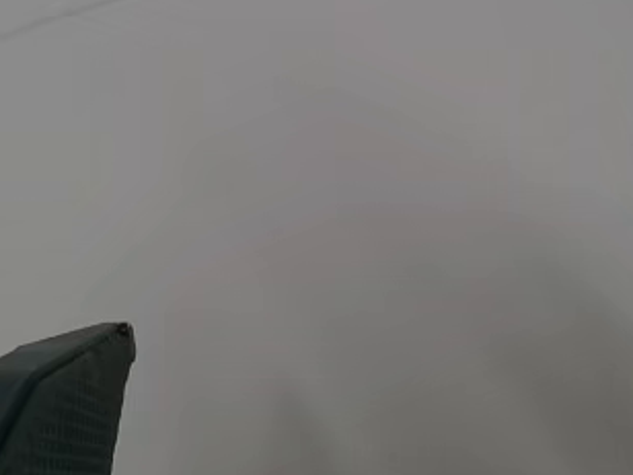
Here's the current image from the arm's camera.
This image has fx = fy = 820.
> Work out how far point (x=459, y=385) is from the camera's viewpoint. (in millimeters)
148 mm
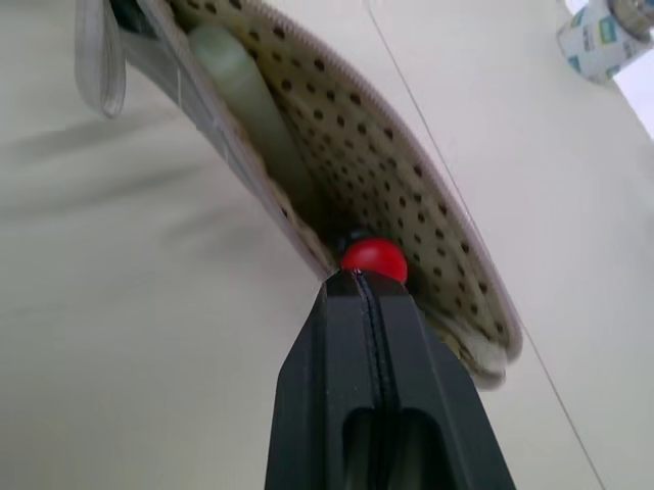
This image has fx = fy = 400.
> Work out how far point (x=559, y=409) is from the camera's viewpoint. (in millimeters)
291 mm
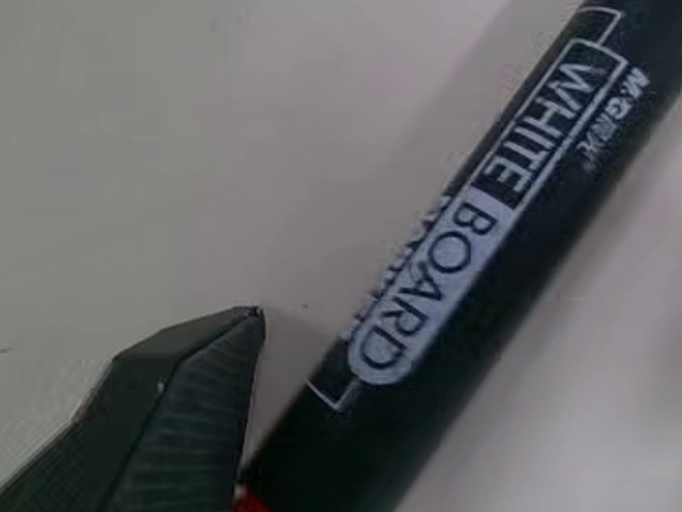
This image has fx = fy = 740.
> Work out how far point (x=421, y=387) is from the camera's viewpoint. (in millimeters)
91 mm
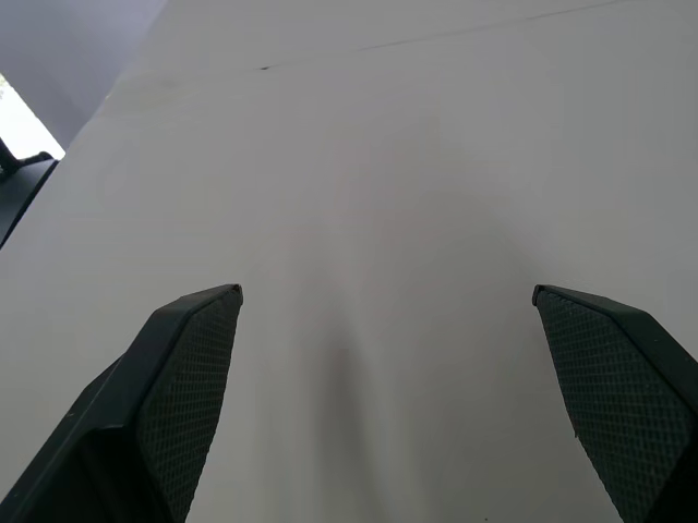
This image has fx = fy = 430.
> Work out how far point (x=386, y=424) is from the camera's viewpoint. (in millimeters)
132 mm
